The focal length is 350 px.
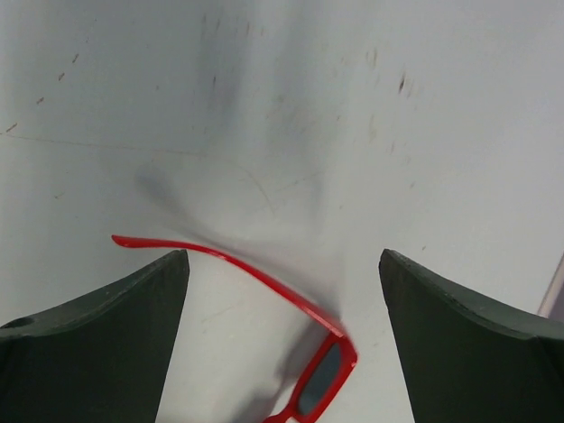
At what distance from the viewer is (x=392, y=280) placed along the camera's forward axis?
0.429ft

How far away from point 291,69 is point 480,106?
12.4 cm

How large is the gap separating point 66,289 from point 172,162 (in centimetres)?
9.3

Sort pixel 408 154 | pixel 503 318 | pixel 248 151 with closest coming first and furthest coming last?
pixel 503 318
pixel 248 151
pixel 408 154

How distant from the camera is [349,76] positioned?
0.197 metres

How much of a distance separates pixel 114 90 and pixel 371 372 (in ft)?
0.816

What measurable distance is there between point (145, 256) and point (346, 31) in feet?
0.547

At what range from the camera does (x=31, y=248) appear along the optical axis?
0.186m

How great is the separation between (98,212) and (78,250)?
0.081 feet

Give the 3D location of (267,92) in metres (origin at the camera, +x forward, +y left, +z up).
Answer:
(0.190, 0.008, 0.064)

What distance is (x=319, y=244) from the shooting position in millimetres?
222

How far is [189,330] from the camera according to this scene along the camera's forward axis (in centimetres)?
21.9

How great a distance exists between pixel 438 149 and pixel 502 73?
60 millimetres

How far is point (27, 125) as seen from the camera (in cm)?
17.1

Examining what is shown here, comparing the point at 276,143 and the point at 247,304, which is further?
the point at 247,304

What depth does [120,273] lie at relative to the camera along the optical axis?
20.0cm

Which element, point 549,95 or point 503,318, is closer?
point 503,318

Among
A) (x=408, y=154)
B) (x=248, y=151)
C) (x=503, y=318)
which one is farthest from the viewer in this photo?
(x=408, y=154)

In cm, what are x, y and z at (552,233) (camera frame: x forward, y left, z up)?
(26.1, -20.4, -1.6)

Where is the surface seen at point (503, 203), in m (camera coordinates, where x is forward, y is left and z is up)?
(0.243, -0.155, 0.006)

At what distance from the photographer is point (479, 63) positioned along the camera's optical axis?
0.211 m

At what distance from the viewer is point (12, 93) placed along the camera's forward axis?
0.166m

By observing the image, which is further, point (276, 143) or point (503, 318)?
point (276, 143)
